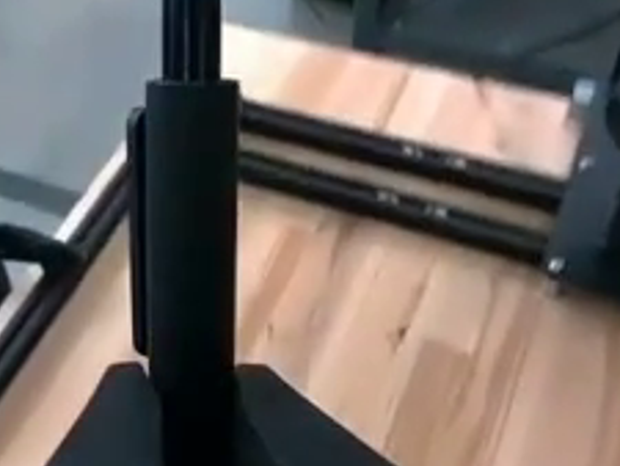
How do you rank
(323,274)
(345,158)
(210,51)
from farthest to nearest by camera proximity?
1. (345,158)
2. (323,274)
3. (210,51)

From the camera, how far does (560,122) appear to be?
0.749 meters

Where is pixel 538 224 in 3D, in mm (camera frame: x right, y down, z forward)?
(158, -5, 676)

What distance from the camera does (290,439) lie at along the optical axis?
85 millimetres

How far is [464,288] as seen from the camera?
2.136 feet

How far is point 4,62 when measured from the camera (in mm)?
2160

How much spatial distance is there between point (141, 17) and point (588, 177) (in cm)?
179.0

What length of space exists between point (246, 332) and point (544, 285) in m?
0.208

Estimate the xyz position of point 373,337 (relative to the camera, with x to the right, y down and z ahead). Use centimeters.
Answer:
(4.0, 7.1, 62.1)

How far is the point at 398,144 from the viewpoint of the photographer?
712mm

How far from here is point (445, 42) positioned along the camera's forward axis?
1861 millimetres

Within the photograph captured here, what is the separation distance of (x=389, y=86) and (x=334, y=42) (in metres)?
1.450

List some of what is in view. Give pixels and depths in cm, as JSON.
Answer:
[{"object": "thin black pen", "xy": [183, 279], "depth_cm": 9.6}]

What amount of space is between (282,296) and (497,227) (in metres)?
0.160

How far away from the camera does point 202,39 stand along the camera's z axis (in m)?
0.096

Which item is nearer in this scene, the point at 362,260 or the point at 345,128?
the point at 362,260

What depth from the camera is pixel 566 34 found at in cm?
188.7

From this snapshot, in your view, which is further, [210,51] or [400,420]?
[400,420]
